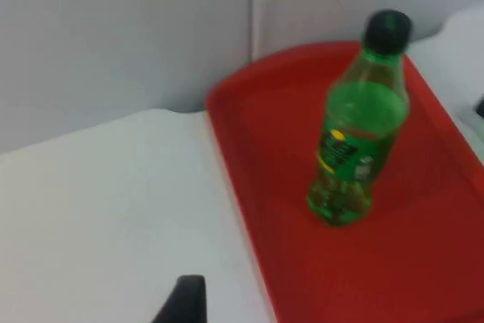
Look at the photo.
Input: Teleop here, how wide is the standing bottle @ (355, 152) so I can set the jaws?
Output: 2.3 inches
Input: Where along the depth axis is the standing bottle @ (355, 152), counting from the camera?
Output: 15.8 inches
